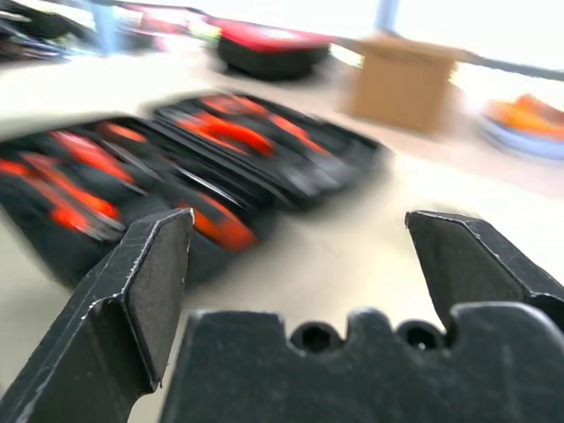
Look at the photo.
Estimate, in the real 3D scene, the distance from point [351, 220] to point [218, 43].
A: 0.62 m
B: 0.42 m
B
Given 0.6 m, is point [284, 159] nearer the camera than that?
A: Yes
B: No
A
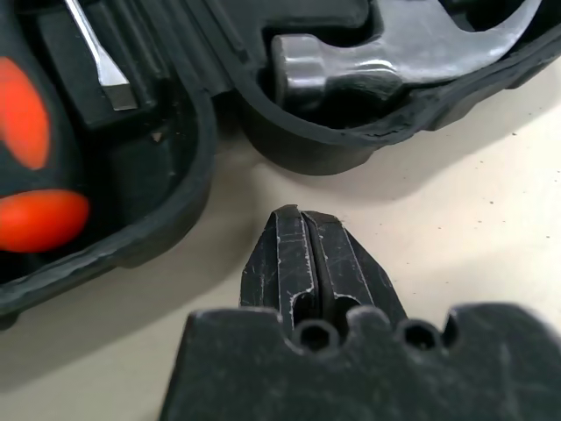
Estimate, in the real 3D scene, the distance from point [252, 300] to point [516, 40].
A: 0.35 m
B: 0.11 m
C: 0.20 m
B
Given 0.04 m, is point [328, 72] nearer the camera than that?
A: No
B: Yes
A
